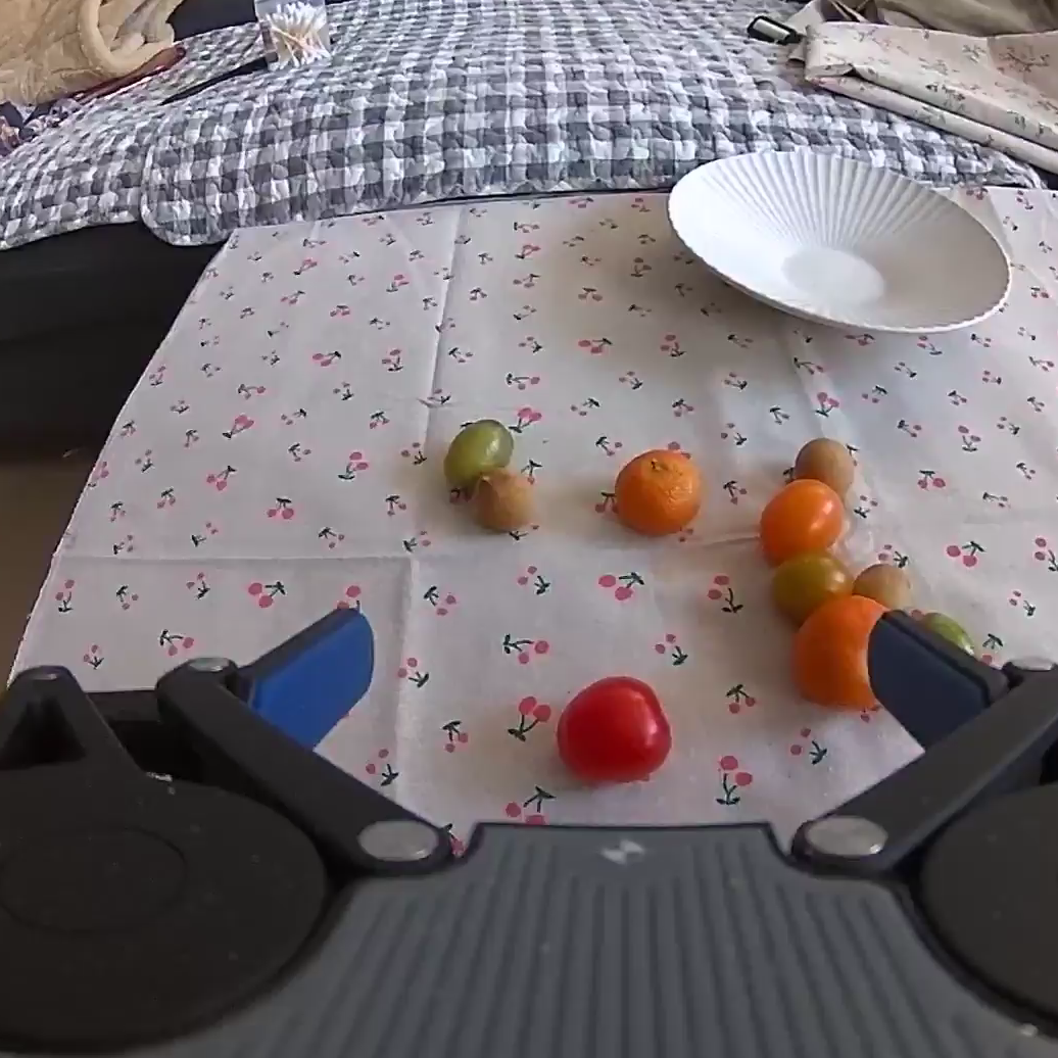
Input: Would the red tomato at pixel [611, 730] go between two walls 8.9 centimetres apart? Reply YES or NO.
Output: YES.
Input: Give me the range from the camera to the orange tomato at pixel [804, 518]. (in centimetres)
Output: I'd say 30.3 centimetres.
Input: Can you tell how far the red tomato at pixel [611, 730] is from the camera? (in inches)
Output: 9.4 inches.
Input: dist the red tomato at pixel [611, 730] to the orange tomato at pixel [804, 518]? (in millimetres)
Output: 120 millimetres
